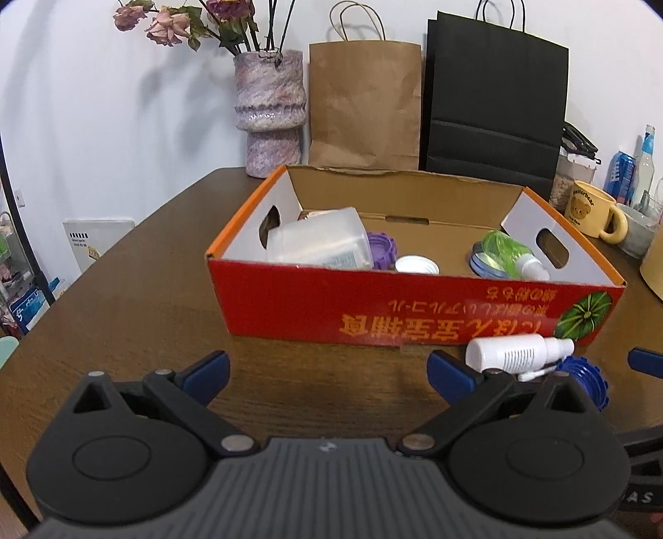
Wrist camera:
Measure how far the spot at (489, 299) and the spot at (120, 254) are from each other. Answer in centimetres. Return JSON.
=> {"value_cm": 40.7}
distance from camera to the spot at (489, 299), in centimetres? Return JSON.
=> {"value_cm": 18.4}
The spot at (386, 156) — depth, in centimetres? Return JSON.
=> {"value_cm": 52.2}
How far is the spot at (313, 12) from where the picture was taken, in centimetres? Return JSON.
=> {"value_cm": 44.0}
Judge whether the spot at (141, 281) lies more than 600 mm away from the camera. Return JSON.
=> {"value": false}
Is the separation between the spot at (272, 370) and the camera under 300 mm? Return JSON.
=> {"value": true}
